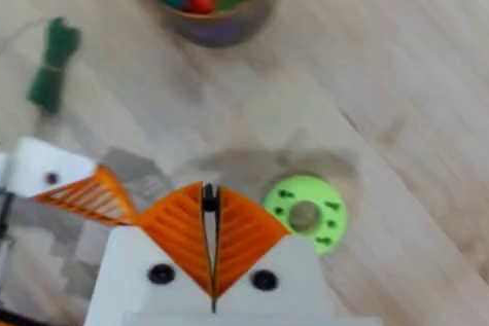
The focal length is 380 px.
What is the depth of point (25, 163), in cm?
25.2
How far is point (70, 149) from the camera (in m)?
0.433
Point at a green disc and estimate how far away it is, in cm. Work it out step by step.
Position in the image: (303, 196)
Edges: (278, 182), (343, 234)
Size in pixels = √((343 − 278)² + (234 − 182)²) = 83 px
Physical size ≈ 9.1 cm
Depth = focal length × physical size / size in pixels = 380 × 9.1 / 83 = 41.7 cm
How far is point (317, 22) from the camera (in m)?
0.414
